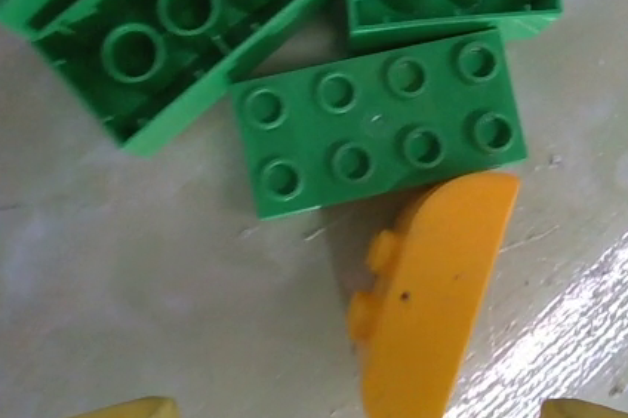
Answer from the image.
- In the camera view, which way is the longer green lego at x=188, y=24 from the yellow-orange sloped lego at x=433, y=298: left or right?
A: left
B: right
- A
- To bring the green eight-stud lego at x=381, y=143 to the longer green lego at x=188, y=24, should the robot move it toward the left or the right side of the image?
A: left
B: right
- A
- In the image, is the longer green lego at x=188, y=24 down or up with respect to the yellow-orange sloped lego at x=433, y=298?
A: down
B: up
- B
